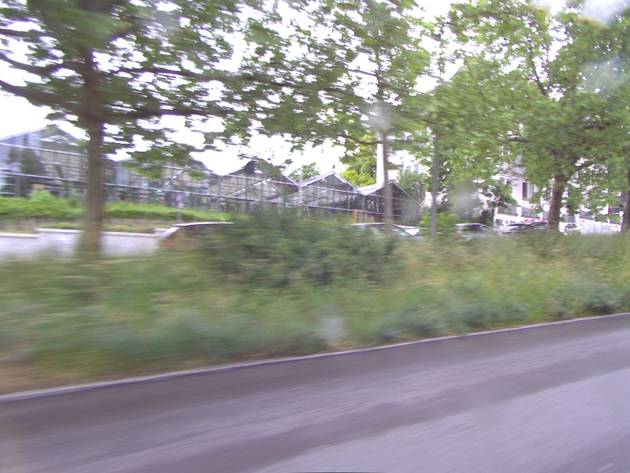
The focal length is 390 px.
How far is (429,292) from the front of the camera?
729cm

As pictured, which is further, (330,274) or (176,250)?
(176,250)

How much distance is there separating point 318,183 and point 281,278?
26.9 metres

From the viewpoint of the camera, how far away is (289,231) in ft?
25.2

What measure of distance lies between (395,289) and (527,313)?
274 centimetres

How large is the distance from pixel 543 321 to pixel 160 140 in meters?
10.3

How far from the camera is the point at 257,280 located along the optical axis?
21.7ft

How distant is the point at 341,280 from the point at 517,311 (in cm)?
351

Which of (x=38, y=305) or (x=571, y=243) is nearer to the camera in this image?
(x=38, y=305)

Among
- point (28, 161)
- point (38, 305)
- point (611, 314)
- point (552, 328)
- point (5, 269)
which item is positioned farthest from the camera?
point (28, 161)

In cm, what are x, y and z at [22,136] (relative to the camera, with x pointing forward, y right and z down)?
(2314, -1650, -546)

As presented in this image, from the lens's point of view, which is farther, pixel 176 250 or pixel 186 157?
pixel 186 157

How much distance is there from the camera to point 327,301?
22.7 ft

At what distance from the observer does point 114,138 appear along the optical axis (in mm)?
9638

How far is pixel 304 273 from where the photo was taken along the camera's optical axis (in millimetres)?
6943

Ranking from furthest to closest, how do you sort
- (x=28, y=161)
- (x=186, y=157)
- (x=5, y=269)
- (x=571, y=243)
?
1. (x=28, y=161)
2. (x=571, y=243)
3. (x=186, y=157)
4. (x=5, y=269)

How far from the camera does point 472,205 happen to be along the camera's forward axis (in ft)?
109

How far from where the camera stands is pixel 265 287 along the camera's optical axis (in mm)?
6232

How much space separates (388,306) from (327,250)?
4.91 ft

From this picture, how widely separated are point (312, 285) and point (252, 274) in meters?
1.16

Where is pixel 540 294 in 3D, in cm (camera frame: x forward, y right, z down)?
(822, 496, 122)

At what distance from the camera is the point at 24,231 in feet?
59.6

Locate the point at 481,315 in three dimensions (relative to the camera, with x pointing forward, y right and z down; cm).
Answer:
(669, 296, 135)
